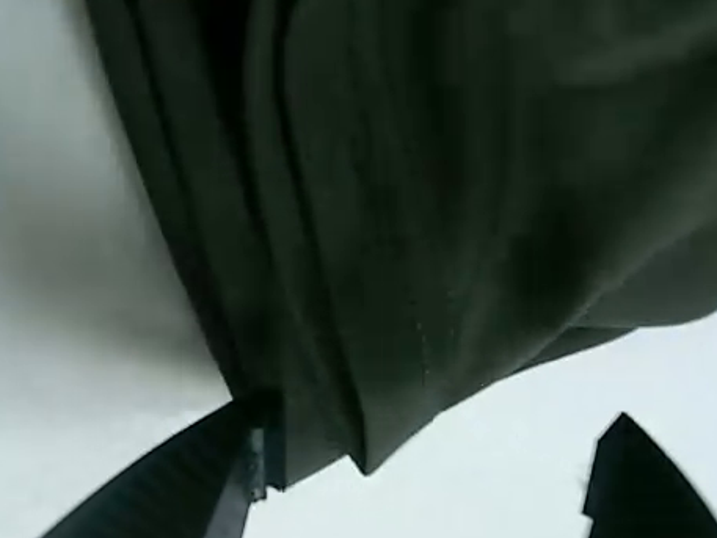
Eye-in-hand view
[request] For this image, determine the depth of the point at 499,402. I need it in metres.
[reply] Maybe 0.159 m.
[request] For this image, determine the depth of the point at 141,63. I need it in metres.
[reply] Maybe 0.096 m.
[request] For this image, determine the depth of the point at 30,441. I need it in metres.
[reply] Maybe 0.114 m.
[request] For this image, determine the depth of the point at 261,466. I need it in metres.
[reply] Maybe 0.121 m.
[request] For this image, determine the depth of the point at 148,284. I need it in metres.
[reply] Maybe 0.111 m.
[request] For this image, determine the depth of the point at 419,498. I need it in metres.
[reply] Maybe 0.163 m.
